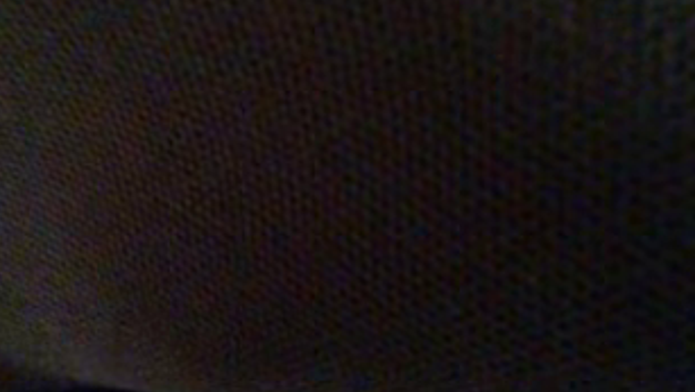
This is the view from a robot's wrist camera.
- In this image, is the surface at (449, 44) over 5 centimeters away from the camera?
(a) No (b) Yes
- (b) Yes
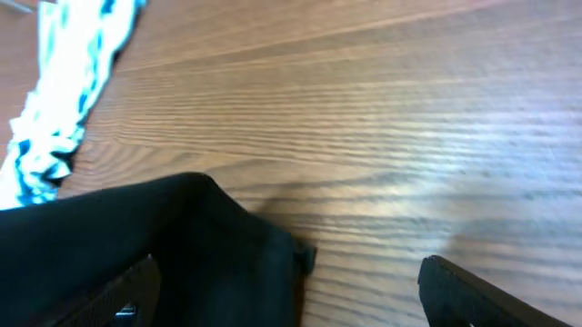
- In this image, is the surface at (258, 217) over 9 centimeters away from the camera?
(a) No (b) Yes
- (b) Yes
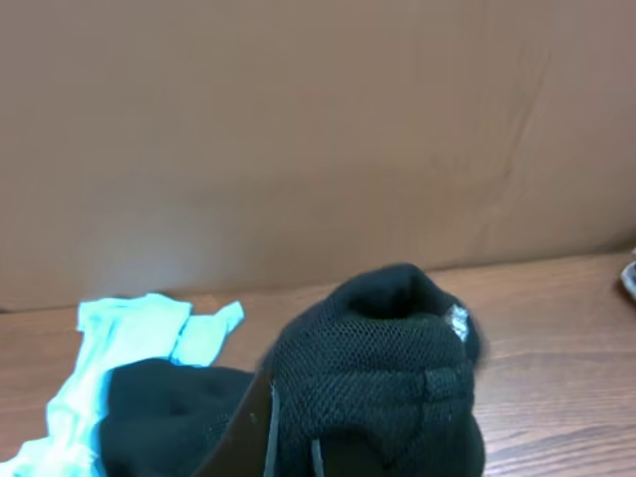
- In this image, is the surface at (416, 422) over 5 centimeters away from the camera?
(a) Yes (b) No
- (a) Yes
